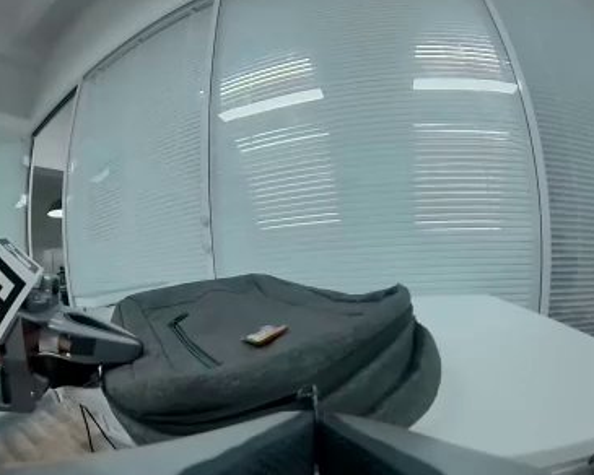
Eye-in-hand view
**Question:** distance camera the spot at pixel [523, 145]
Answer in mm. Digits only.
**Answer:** 593

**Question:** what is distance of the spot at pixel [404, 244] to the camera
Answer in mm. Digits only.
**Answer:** 687

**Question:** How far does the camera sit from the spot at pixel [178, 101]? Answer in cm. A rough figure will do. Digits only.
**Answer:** 100

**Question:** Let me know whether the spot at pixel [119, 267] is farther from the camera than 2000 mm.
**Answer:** no

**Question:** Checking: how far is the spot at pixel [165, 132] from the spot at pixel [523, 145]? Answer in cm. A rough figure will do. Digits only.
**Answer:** 132

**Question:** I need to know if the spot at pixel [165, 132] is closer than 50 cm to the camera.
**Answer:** no

